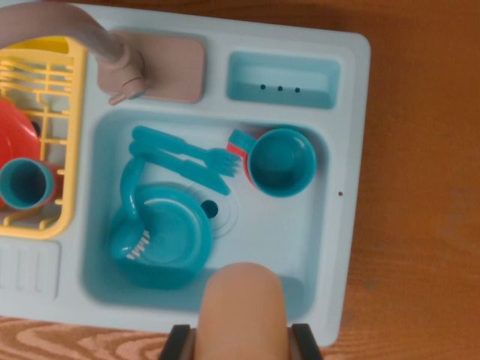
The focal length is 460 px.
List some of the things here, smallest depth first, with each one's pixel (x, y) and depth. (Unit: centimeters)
- brown toy faucet: [242, 316], 13.6 cm
- brown toy faucet: [132, 65], 33.2 cm
- teal toy cup: [25, 184], 40.4 cm
- teal toy ladle: [124, 238], 41.7 cm
- yellow dish rack: [43, 78], 41.8 cm
- light blue toy sink: [259, 78], 42.0 cm
- teal toy cup: [282, 162], 42.2 cm
- red toy plate: [19, 138], 43.0 cm
- teal toy fork: [221, 161], 44.1 cm
- teal toy knife: [191, 170], 44.4 cm

